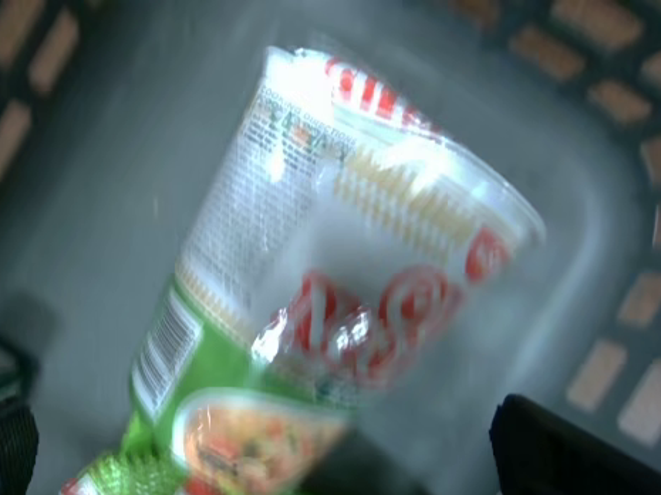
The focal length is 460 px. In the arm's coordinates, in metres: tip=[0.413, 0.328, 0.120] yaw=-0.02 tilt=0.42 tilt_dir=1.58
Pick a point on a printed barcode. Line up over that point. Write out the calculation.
Printed barcode: at (172, 339)
Spot straight below the gripper: (264, 382)
Offset right in the picture ≈ -0.026 m
Offset up in the picture ≈ 0.008 m
Picture right, in the arm's axes = (cos(yaw), sin(yaw)) = (cos(-0.02), sin(-0.02)) = (1.000, -0.020)
Picture up, in the arm's axes = (-sin(yaw), cos(yaw)) = (0.020, 1.000)
Move = offset right × picture right + offset up × picture up = -0.026 × (1.000, -0.020) + 0.008 × (0.020, 1.000) = (-0.026, 0.009) m
Target = tip + move = (0.413, 0.328) + (-0.026, 0.009) = (0.387, 0.337) m
Distance to move = √((-0.026)² + 0.009²) = 0.028 m
Lined up before the move (within 0.02 m)? 0.028 ≥ 0.02, so no
